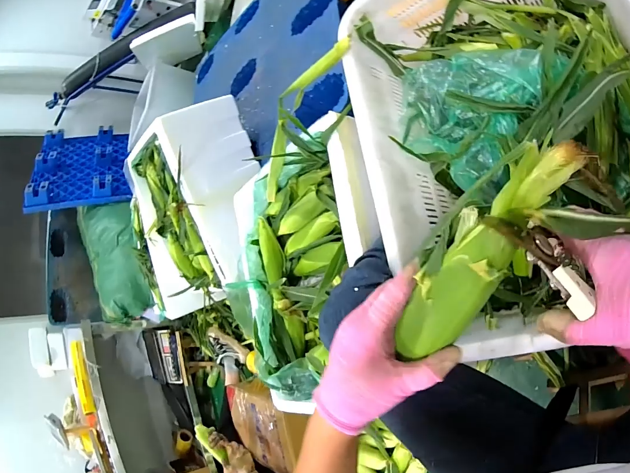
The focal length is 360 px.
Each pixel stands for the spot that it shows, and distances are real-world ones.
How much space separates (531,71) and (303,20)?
967 millimetres

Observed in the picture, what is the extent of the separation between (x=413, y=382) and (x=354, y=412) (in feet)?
0.18

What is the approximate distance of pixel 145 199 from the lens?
1.33 m

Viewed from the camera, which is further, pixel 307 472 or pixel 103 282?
pixel 103 282

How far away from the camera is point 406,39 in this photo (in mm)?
690

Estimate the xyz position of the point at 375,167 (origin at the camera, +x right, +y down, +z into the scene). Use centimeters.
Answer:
(9.2, -10.8, 54.4)

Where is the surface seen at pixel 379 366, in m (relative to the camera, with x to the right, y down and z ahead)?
(0.049, 0.104, 0.268)

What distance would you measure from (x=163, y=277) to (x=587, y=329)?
1528 mm

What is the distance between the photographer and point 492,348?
0.38 metres

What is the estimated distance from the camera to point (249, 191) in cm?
89.8

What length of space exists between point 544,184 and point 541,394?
0.68 m

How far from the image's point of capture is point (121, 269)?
1744mm

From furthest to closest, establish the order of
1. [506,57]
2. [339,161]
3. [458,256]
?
[339,161] → [506,57] → [458,256]

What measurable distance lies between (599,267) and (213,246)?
106.3 cm

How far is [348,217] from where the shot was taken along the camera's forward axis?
25.53 inches

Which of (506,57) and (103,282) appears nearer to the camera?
(506,57)

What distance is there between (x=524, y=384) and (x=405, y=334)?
23.44 inches

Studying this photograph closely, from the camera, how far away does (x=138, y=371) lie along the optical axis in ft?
7.25

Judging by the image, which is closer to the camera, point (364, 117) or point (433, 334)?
point (433, 334)

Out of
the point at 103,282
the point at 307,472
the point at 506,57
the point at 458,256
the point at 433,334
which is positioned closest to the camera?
the point at 458,256

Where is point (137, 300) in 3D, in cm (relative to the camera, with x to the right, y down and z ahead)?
(-100.4, 31.4, 177.9)

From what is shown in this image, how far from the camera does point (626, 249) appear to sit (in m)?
0.17

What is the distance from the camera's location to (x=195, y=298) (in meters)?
1.38
